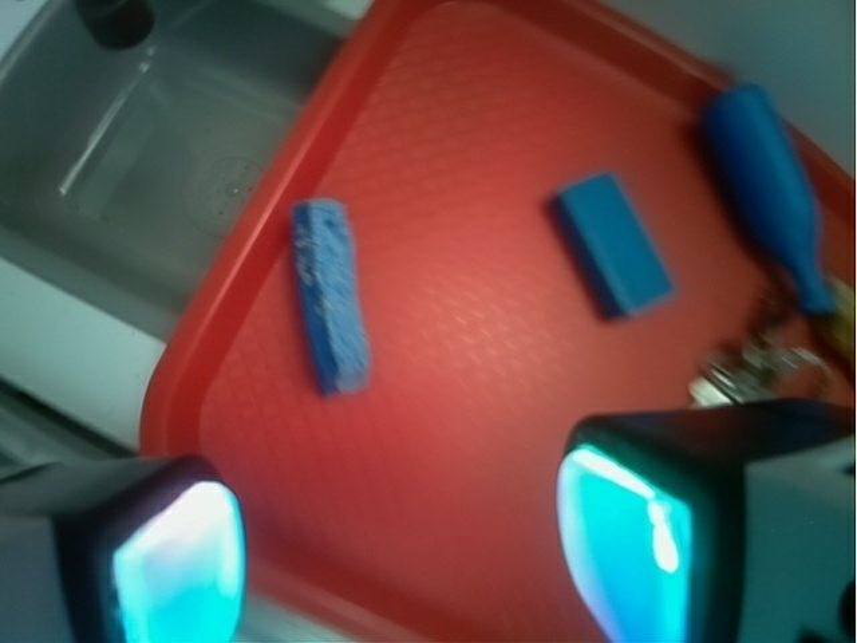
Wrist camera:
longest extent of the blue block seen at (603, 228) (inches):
2.4
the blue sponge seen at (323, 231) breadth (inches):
0.8
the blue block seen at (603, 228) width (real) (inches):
1.2
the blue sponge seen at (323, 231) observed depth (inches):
6.6
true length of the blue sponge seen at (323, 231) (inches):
2.9
